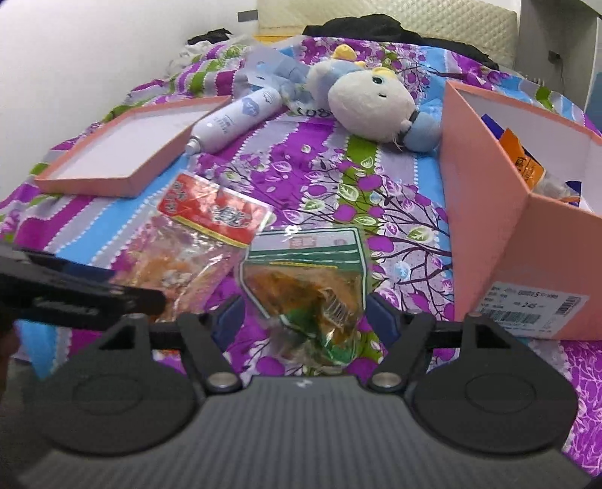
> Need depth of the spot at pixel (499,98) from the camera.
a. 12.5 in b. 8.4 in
a
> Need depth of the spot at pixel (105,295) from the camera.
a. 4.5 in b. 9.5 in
a
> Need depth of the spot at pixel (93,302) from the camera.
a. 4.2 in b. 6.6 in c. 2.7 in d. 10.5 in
a
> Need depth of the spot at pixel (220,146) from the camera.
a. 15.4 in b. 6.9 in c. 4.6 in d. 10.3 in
a
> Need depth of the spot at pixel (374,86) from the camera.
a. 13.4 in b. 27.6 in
a
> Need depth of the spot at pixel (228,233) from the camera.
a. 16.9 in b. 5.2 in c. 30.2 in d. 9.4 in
d
